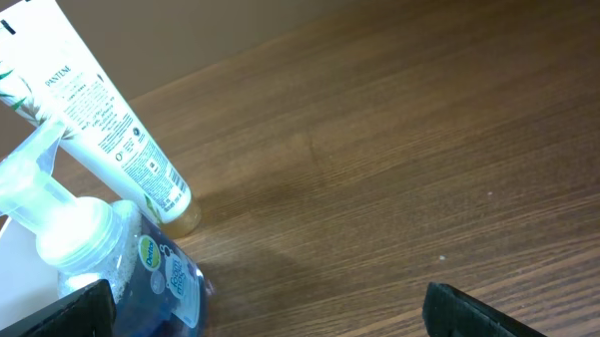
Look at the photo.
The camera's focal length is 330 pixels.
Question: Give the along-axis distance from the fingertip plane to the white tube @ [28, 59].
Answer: 139 mm

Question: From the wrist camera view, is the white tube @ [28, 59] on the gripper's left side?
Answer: Yep

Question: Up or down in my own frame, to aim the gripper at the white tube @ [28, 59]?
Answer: Up

